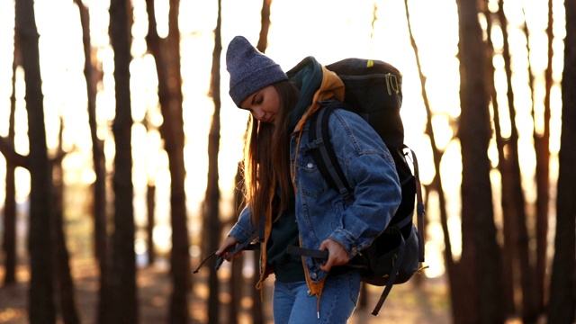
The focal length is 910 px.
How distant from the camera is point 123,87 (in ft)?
30.8

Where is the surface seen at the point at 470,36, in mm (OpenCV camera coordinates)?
(1856, -1279, 9289)

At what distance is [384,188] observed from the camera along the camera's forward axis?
3.35 m

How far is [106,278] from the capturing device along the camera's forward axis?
12.6 m

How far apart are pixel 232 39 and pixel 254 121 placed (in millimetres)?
357

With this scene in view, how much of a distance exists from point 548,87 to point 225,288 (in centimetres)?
1153

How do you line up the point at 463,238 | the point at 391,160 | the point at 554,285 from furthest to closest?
the point at 463,238 → the point at 554,285 → the point at 391,160

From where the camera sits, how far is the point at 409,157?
151 inches

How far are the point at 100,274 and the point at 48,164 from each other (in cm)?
574

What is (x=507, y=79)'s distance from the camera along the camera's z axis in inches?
644

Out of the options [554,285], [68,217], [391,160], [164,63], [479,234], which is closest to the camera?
[391,160]

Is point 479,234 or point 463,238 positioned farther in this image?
point 463,238

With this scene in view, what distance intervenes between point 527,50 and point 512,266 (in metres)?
4.52

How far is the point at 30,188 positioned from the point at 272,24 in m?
8.95

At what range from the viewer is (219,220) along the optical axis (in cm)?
1169

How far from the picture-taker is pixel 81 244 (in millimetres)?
50000

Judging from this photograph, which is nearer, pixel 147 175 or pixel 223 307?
pixel 223 307

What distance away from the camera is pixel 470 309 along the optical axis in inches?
430

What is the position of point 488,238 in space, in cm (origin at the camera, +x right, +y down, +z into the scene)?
(212, 82, 967)

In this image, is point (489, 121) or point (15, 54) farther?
point (15, 54)

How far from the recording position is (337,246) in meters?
3.33

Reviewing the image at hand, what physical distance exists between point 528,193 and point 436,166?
26800 mm

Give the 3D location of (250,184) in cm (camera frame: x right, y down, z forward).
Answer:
(-16, 9, 385)
